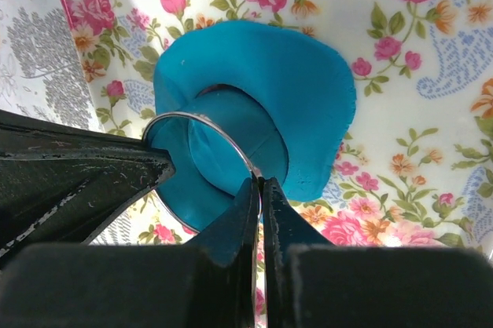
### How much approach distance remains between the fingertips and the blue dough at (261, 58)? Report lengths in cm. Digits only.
3.9

